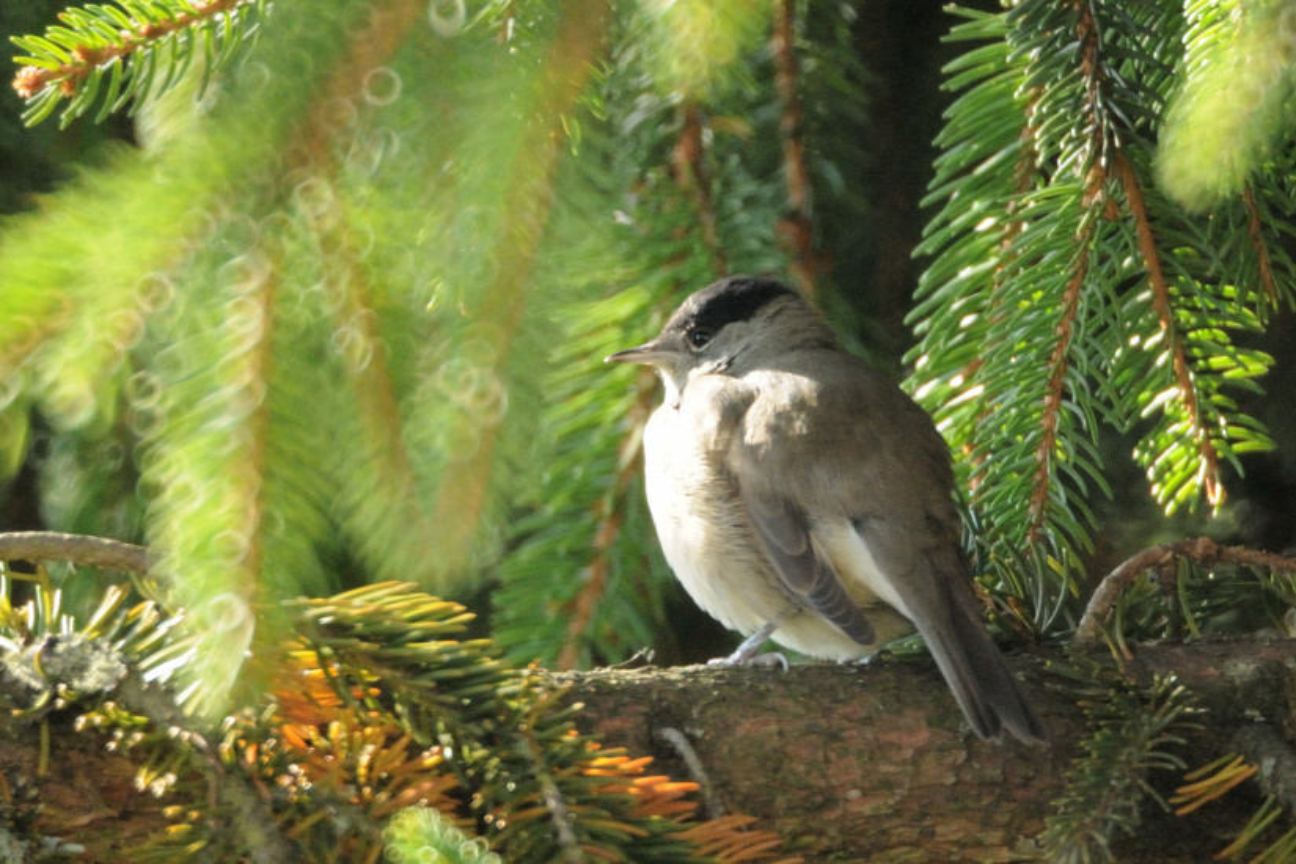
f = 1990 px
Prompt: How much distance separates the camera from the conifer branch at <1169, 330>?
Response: ~0.435 m

